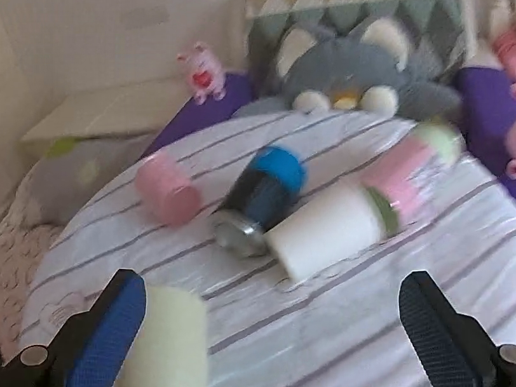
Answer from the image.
To crop the small pink cup at pixel (166,190) out of the photo while keeping the grey cat plush, which edge should you trim from: top or bottom?
a. bottom b. top
a
Is the claim 'the small pink cup at pixel (166,190) is nearer the camera than the white paper cup at pixel (162,377)' true?
a. yes b. no
b
Using the usual image convention with the origin at the top-left corner, which has a smaller row index: the small pink cup at pixel (166,190) or the grey cat plush?
a. the small pink cup b. the grey cat plush
b
Starting at the camera, which would the arm touch after the shorter straight move, the grey cat plush or the white paper cup at pixel (162,377)?
a. the grey cat plush b. the white paper cup
b
For a time-of-flight sensor at the lens, would the small pink cup at pixel (166,190) or the grey cat plush return its echo later? Pick the grey cat plush or the small pink cup at pixel (166,190).
a. the grey cat plush b. the small pink cup
a
Trimming a strip off just one side edge, which side, right or left, would you crop to cut out the small pink cup at pixel (166,190) but keep the grey cat plush?
a. left b. right
a
